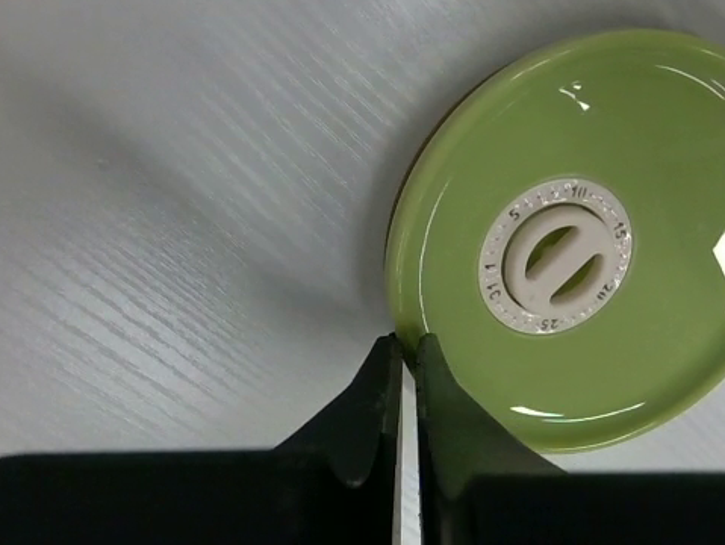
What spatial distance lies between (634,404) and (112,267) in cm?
14.9

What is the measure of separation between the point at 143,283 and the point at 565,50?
0.367ft

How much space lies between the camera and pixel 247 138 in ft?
0.44

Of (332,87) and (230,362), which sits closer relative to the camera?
(332,87)

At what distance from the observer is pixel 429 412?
9.3 cm

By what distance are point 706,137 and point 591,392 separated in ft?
0.25

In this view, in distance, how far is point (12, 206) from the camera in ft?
0.44

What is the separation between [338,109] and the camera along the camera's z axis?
13.5 centimetres

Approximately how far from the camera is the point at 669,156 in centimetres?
14.3

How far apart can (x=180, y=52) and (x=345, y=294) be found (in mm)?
68

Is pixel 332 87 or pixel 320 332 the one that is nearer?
pixel 332 87

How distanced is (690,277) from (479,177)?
0.233ft

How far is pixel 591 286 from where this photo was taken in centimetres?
15.1

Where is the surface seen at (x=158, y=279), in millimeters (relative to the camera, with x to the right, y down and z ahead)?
(-48, 2, 144)

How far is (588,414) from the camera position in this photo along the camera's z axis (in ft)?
0.55

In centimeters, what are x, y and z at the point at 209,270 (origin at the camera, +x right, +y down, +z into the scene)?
(-3.7, -0.1, 14.5)

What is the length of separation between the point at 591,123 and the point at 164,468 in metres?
0.13

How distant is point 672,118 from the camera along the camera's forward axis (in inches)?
5.48

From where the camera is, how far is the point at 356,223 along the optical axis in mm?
146

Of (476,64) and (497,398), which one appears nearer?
(476,64)

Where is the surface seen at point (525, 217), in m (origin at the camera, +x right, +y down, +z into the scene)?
(0.040, -0.014, 0.143)
